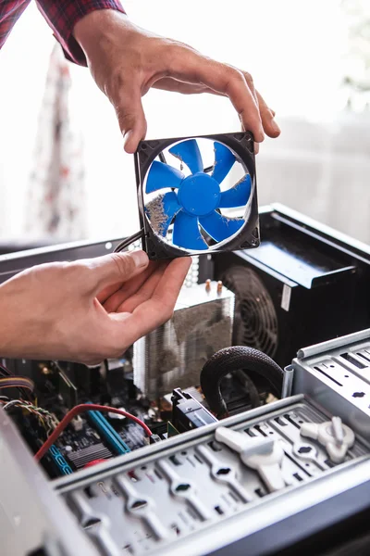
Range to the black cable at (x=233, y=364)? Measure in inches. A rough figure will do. Approx. 29in
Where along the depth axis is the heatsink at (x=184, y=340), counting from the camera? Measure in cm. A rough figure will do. Approx. 83cm
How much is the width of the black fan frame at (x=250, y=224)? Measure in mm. Approx. 106mm
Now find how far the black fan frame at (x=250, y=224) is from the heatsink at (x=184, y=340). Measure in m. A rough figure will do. Approx. 0.12m
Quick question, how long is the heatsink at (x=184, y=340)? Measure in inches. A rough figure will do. Approx. 5in
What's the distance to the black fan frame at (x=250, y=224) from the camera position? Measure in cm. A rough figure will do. Approx. 80cm
